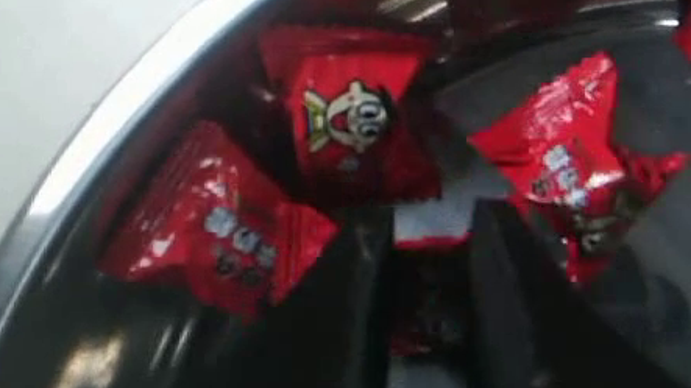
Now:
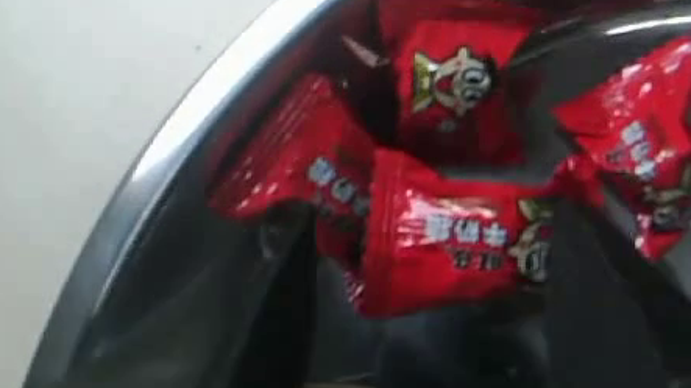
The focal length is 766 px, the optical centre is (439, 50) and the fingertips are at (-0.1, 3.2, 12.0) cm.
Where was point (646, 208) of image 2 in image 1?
[575, 235]
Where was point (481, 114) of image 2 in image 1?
[385, 149]
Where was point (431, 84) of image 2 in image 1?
[325, 123]
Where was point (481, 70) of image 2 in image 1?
[376, 104]
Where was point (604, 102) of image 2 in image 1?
[524, 125]
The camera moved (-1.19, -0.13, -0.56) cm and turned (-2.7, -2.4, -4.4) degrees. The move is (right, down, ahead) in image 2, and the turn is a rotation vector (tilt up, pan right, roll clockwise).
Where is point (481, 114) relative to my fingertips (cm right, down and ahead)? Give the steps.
In image 1: (385, 149)
Lens distortion: small
With the camera's turn undone = (385, 149) rotated by (2.7, 2.4, 4.4) degrees = (411, 109)
Parallax in x = 411 - 481 = -70 px
Pixels from centre = 411 - 439 = -28 px
Depth = (focal length * move right - pixels from centre * move ahead) / parallax = (766 * (-1.19) - (-28) * (-0.56)) / (-70) = (-911.54 - 15.68) / (-70) = -927.22 / (-70) = 13.2 cm
Right of the camera = (x - centre x) * depth / focal length = (481 - 439) * 13.2 / 766 = 0.7 cm
Down from the camera = (y - centre y) * depth / focal length = (114 - 50) * 13.2 / 766 = 1.1 cm
Offset = (right, down, depth) - fingertips = (0.7, 1.1, 13.2) - (-0.1, 3.2, 12.0) = (0.8, -2.1, 1.2) cm
Between the fingers? no
